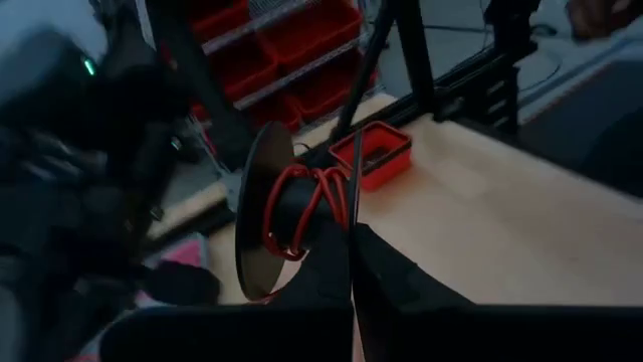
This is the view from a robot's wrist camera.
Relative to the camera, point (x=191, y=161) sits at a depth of 0.300 meters.
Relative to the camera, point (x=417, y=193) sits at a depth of 0.499 meters.
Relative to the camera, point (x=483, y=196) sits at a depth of 0.444 meters.
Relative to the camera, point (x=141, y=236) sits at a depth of 0.231 meters.
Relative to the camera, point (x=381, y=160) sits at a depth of 0.514 meters.
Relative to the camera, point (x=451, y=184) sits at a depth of 0.485 meters.
